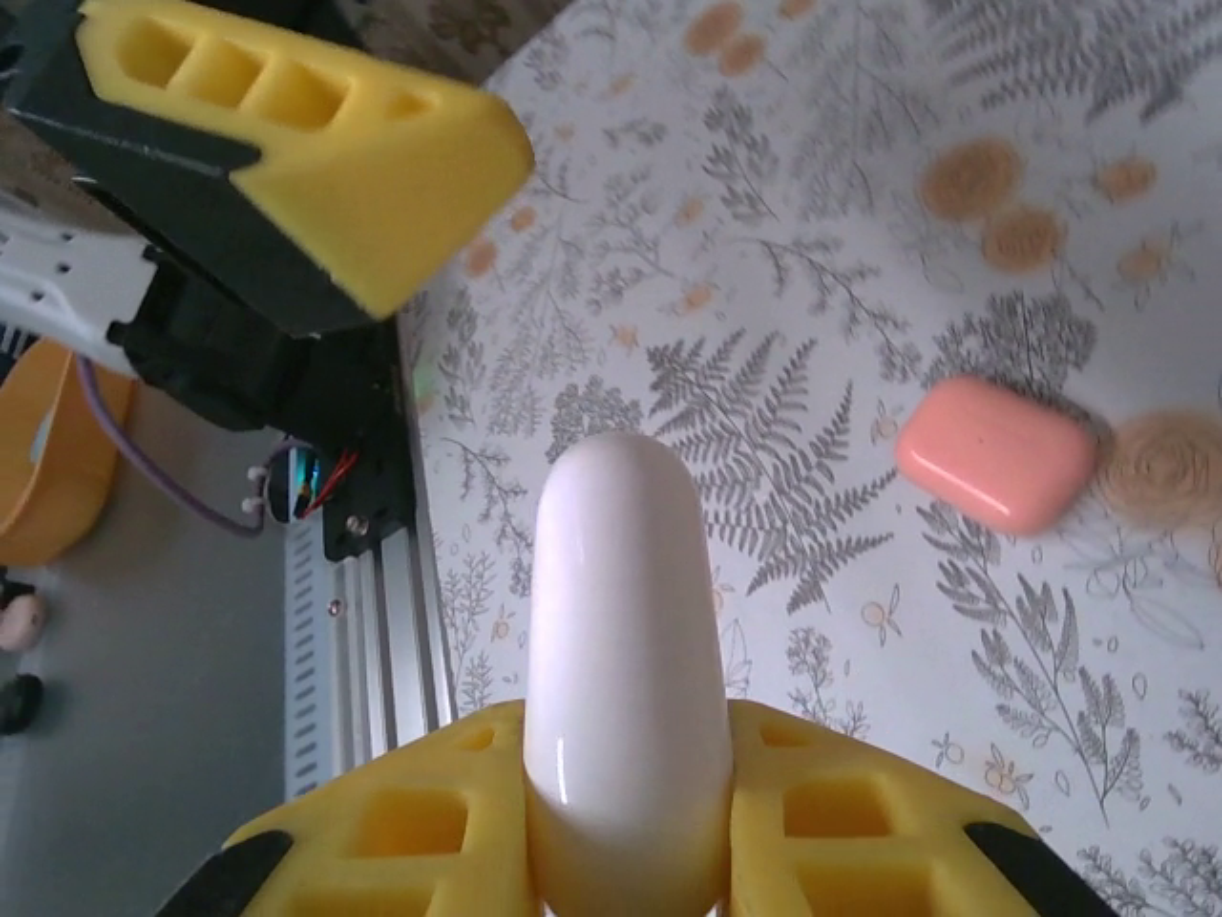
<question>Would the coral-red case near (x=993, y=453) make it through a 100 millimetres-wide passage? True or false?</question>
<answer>true</answer>
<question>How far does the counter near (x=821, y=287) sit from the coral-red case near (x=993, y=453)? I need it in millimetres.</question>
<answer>approx. 121 millimetres</answer>
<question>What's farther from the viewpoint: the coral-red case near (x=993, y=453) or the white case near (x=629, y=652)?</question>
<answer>the coral-red case</answer>
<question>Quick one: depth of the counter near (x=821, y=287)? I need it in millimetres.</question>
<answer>approx. 336 millimetres</answer>
